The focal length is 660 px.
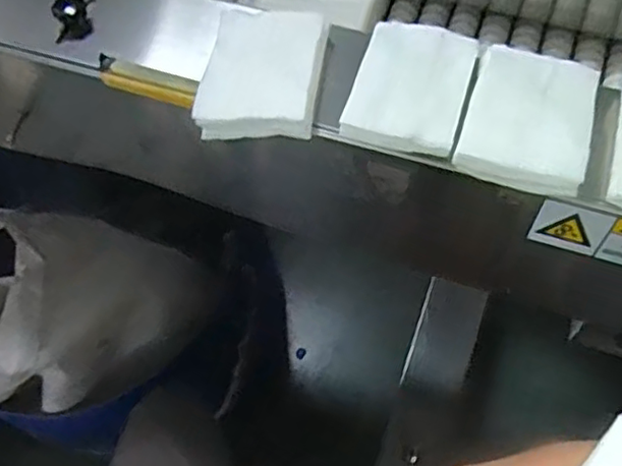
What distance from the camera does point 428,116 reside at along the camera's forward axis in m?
0.411

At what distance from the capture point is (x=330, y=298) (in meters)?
1.317

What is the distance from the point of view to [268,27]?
17.58 inches

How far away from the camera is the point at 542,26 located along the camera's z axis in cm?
56.8

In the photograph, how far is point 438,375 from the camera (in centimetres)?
114.2

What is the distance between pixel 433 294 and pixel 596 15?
2.172 feet

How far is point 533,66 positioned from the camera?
427 millimetres

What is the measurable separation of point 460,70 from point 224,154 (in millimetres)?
547

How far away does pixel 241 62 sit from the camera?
1.407 ft

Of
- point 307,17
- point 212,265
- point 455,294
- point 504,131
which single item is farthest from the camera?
point 455,294

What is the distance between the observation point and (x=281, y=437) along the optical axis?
132.3 centimetres

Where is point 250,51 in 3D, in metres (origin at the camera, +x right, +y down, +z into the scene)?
(-0.039, -0.119, 0.434)

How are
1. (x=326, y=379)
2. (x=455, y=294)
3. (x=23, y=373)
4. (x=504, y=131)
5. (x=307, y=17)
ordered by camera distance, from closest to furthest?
1. (x=504, y=131)
2. (x=307, y=17)
3. (x=23, y=373)
4. (x=455, y=294)
5. (x=326, y=379)

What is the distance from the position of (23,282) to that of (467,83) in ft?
1.723

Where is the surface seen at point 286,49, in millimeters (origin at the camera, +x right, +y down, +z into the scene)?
(-16, -120, 434)

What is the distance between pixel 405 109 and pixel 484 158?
5.7 centimetres

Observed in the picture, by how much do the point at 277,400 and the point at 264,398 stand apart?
0.092ft

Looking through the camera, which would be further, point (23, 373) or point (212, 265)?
point (212, 265)

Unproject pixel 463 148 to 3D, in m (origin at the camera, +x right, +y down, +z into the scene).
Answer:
(0.093, -0.052, 0.404)

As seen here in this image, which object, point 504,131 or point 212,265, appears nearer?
point 504,131

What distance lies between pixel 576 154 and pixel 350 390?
3.238ft

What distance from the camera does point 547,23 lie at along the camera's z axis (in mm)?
572
